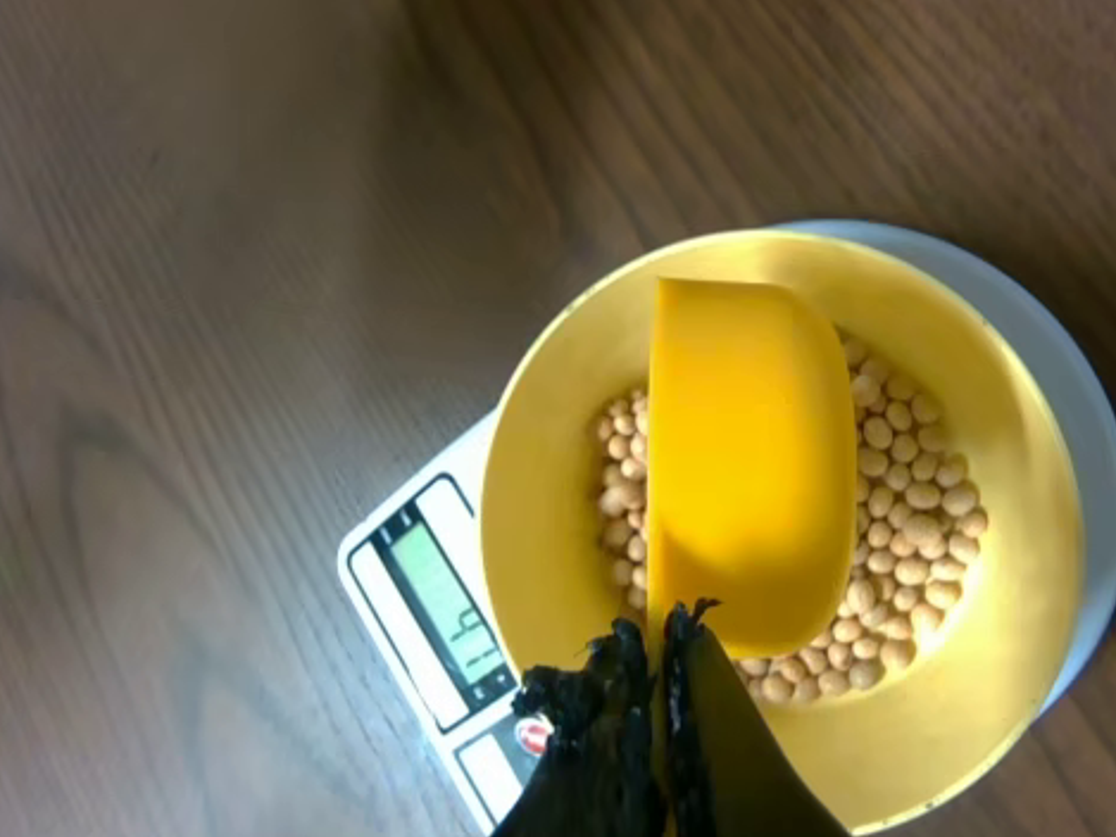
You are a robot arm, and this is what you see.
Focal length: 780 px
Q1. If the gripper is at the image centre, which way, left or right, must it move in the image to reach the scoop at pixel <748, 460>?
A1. right

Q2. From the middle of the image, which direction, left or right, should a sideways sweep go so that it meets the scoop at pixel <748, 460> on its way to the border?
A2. right

